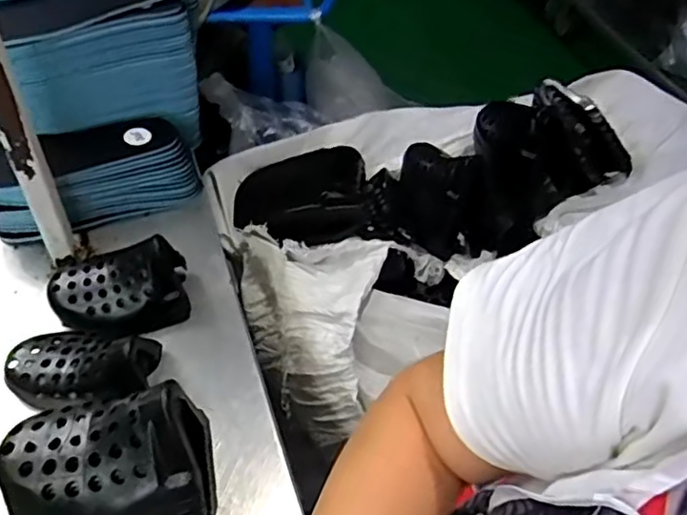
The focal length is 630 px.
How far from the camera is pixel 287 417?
2.531ft

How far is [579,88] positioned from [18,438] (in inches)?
36.52

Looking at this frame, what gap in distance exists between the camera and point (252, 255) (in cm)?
75.8

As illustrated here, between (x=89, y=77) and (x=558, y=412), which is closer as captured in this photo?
(x=558, y=412)

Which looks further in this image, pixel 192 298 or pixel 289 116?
pixel 289 116

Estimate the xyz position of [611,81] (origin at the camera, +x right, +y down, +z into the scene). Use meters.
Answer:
(0.410, -0.270, 0.984)

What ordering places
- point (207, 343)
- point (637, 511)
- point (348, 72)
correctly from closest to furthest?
point (637, 511) → point (207, 343) → point (348, 72)

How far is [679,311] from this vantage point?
20.8 centimetres

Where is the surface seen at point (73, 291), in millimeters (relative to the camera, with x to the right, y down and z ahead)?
(-241, 30, 562)

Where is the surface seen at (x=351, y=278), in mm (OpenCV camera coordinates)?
(9, 24, 753)

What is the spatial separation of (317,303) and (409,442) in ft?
1.298

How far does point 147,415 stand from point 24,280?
0.299m

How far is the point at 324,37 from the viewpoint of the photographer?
50.45 inches

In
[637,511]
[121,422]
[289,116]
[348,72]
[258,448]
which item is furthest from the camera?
[348,72]

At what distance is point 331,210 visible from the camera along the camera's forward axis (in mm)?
771

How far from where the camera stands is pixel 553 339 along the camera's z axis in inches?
10.30

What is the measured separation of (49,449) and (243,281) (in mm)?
396

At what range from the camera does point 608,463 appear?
245 millimetres

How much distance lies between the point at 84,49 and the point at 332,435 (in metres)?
0.489

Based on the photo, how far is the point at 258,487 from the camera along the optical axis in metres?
0.507

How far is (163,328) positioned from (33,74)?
254 mm

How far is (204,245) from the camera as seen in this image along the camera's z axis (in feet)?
2.150
